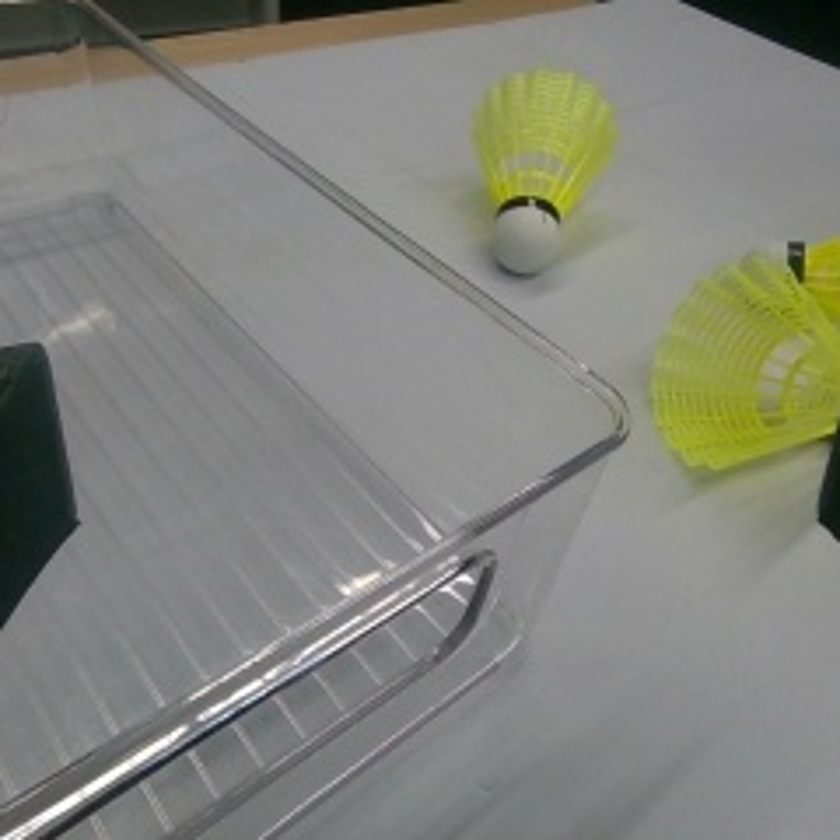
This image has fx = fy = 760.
**will need to grip the yellow shuttlecock at (x=547, y=131), how wide is it
[cm]**
5.2 centimeters

**Of the yellow shuttlecock at (x=547, y=131) and the tray, which lies nearer to the camera?**
The tray

